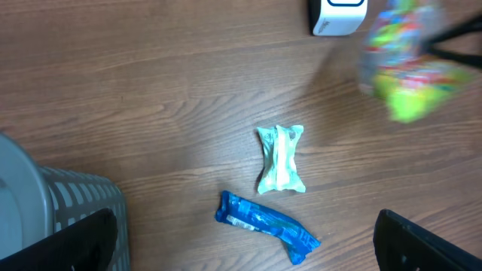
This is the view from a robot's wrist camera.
How much lateral travel brings the tool tip in line with the white printed label? Answer in a sentence.

It's 0.009 meters left.

Along the line the hand is pointing, how far ahead of the fingertips does the white printed label lie? Tell me briefly.

About 0.227 meters.

